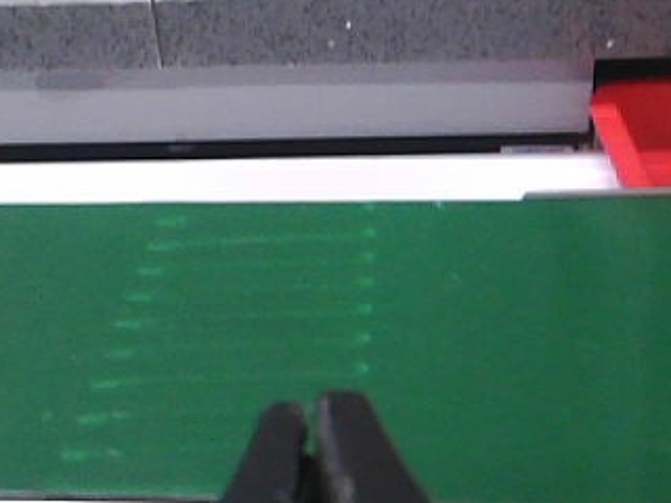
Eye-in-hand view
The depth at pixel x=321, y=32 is 517mm.
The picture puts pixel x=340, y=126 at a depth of 568mm.
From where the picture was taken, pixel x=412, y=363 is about 299mm away.
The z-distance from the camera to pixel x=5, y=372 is 301mm.
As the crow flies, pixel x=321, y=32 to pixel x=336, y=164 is 76mm.
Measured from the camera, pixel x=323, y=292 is 330mm away.
